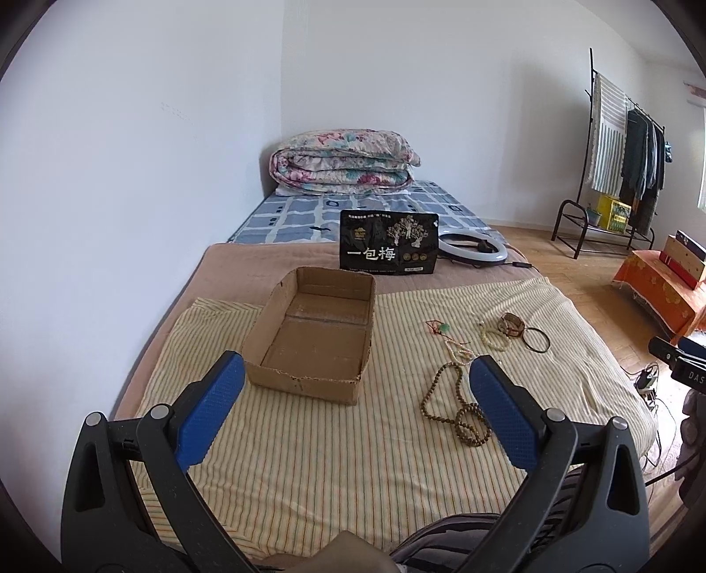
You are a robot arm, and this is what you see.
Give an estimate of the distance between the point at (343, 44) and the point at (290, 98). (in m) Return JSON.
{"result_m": 0.501}

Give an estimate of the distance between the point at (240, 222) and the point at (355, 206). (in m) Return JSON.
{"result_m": 0.489}

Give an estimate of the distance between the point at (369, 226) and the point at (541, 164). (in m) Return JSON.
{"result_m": 1.981}

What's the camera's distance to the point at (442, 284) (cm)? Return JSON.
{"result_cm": 62.2}

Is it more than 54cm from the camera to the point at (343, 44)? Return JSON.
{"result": true}

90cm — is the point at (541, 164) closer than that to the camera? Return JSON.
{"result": false}

